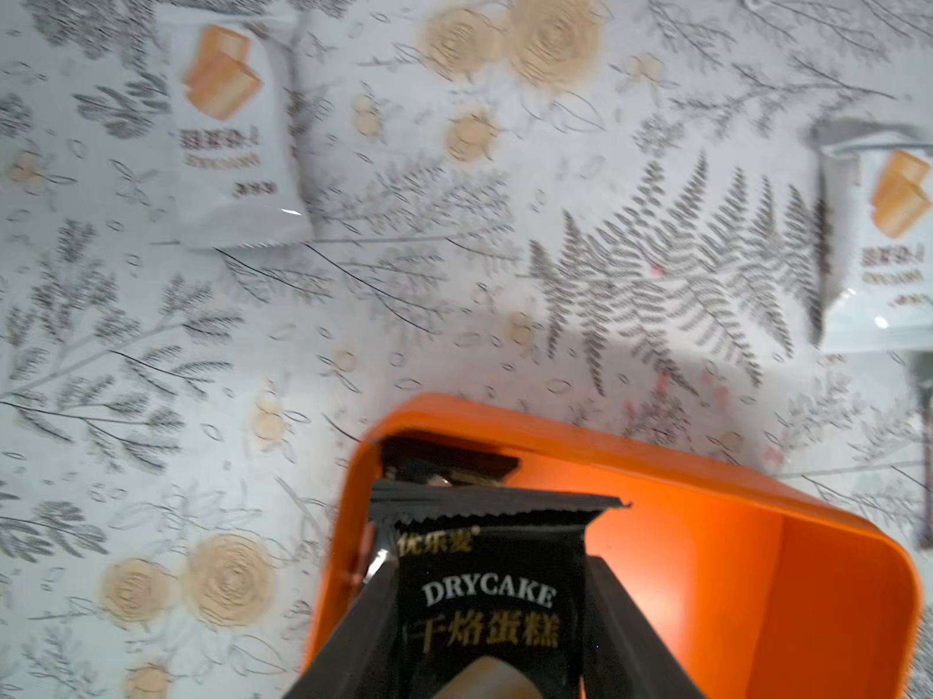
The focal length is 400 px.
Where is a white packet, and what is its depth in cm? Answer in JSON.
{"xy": [228, 54], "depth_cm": 15.4}
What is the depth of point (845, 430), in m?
0.181
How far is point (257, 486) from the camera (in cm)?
17.2
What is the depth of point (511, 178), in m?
0.174
